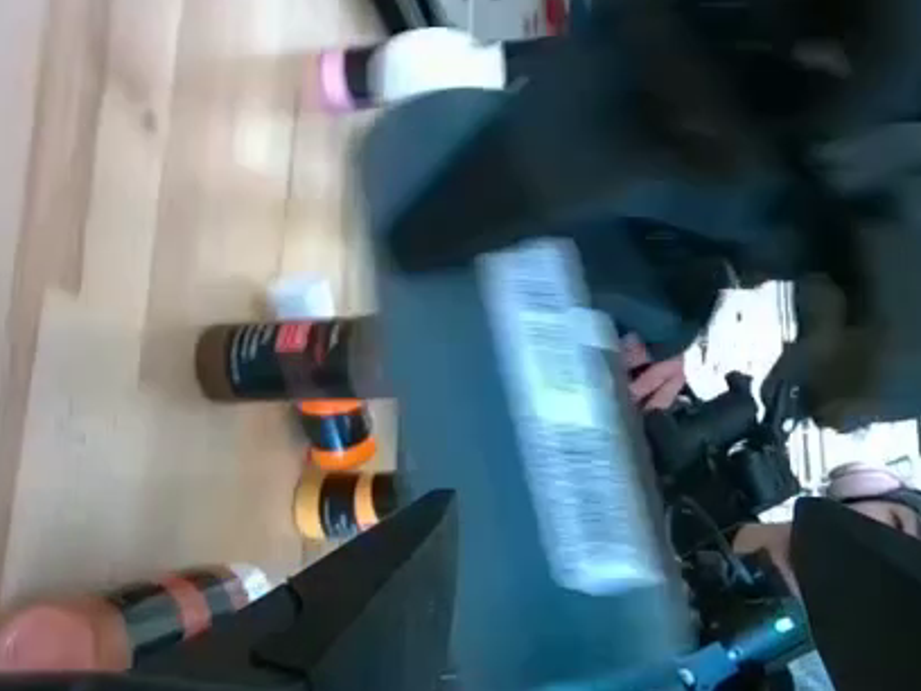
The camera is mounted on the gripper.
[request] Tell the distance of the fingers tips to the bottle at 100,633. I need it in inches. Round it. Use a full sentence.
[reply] Measured from the fingertips, the bottle at 100,633 is 6 in away.
